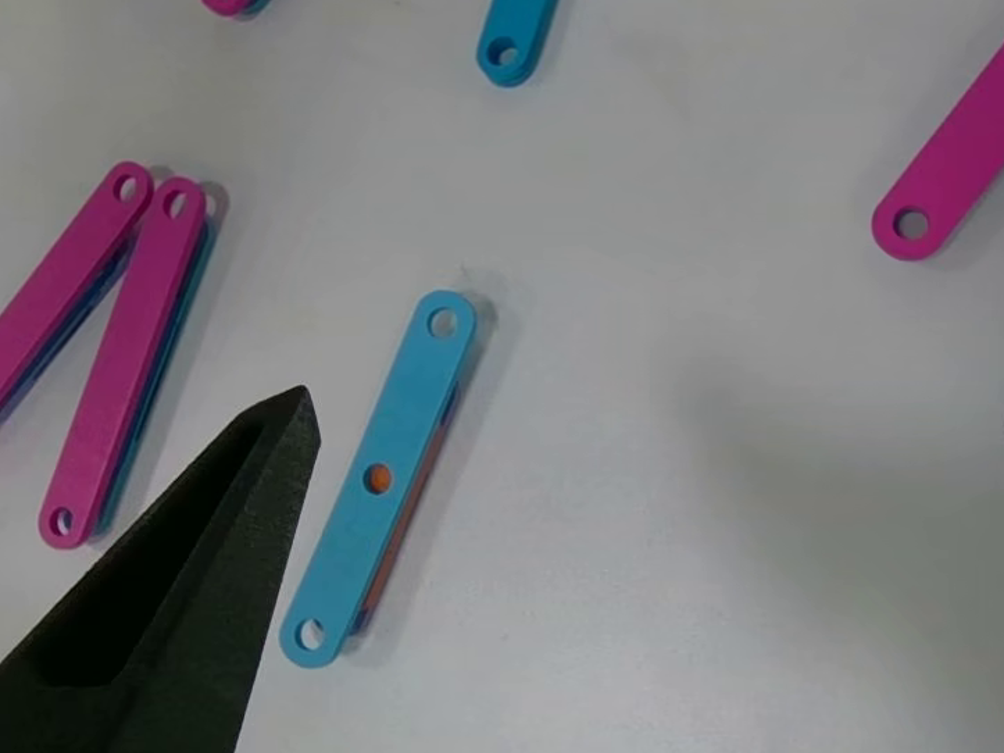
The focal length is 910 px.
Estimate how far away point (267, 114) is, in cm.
30.7
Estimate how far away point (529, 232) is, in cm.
27.7
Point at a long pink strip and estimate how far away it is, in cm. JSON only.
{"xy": [172, 225], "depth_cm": 29.7}
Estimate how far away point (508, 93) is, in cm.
28.5
